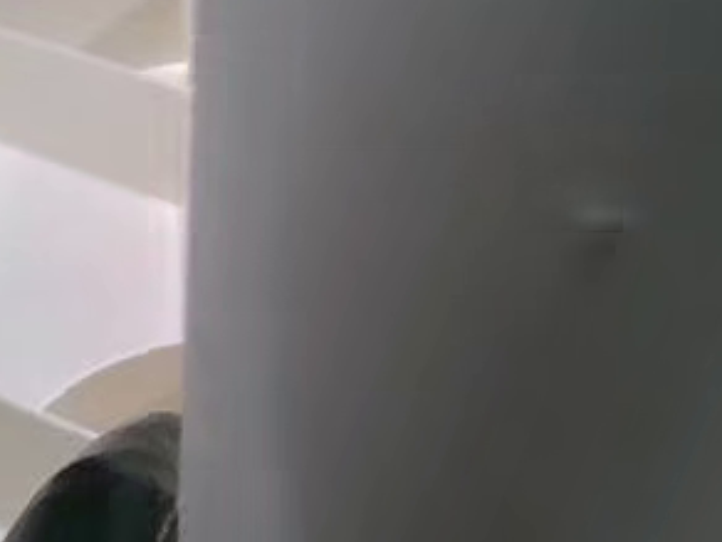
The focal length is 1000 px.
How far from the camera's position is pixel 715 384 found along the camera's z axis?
0.185 feet

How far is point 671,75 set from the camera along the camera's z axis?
0.162ft

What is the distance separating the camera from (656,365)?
5.6 cm

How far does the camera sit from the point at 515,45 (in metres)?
0.050

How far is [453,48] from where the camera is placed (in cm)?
5.1
